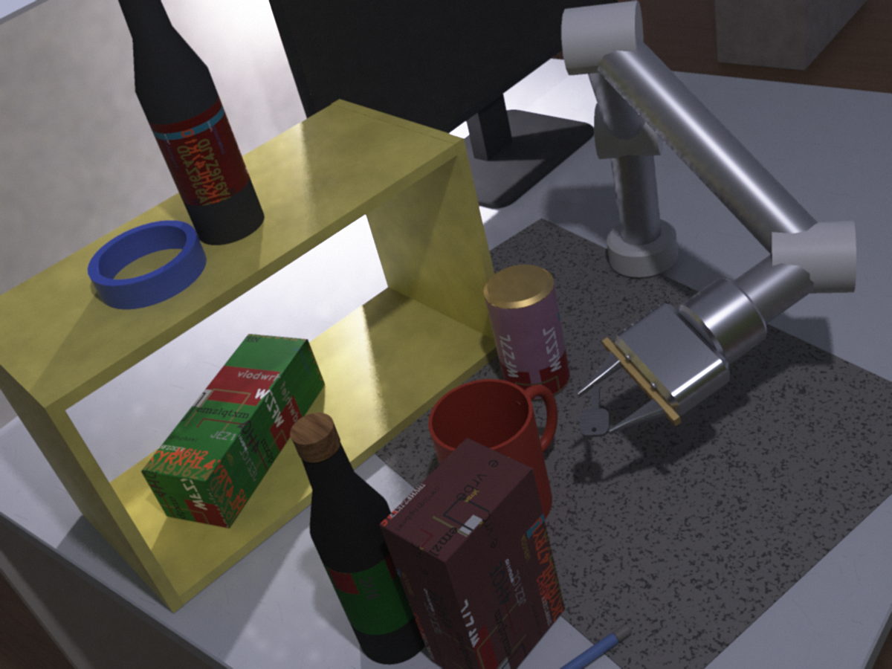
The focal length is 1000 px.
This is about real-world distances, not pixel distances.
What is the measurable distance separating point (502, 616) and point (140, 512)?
1.363 ft

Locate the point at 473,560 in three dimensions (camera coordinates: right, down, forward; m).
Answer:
(0.018, 0.150, 0.667)

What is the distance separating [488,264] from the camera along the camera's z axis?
989 millimetres

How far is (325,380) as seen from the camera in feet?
3.48

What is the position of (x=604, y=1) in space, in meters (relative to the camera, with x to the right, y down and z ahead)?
(0.227, -0.477, 1.433)

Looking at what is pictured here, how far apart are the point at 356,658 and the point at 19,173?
0.65 m

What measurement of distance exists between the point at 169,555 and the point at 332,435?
331 millimetres

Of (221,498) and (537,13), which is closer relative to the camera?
(221,498)

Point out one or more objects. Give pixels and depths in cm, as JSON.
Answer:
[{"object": "can", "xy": [528, 327], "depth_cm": 92.2}, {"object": "box", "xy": [235, 430], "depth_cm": 92.7}]

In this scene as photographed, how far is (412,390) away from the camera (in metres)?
1.02

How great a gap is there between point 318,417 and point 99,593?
0.78 metres

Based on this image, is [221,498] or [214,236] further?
[221,498]

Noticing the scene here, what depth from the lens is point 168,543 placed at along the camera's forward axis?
0.92 meters

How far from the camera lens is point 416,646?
783 mm

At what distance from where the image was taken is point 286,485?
94.8 centimetres

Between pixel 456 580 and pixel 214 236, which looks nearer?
pixel 456 580

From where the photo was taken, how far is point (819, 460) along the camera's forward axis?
0.85 meters

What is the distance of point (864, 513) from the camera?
2.620 ft
